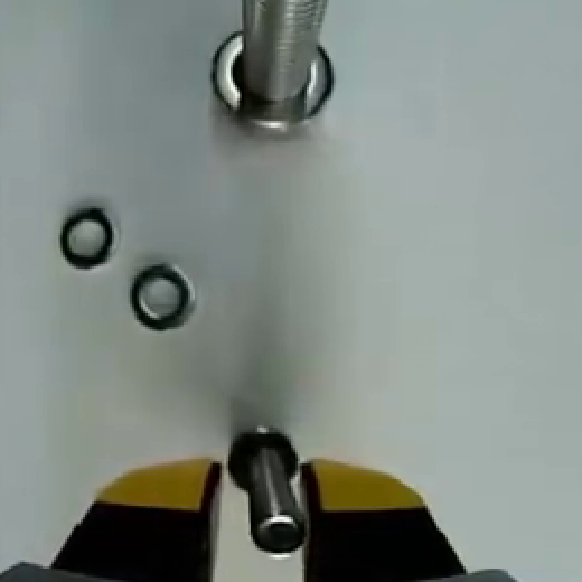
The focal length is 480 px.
Grasp planning: width of the small washer at (164, 301)? I need it in cm. No need to be exact. Use a full sentence. For the small washer at (164, 301), the width is 2 cm.
How far off is the small washer at (164, 301) from whoever took this picture? I need it in cm. No need to be exact. Use a full sentence. The range from the camera to the small washer at (164, 301) is 14 cm.
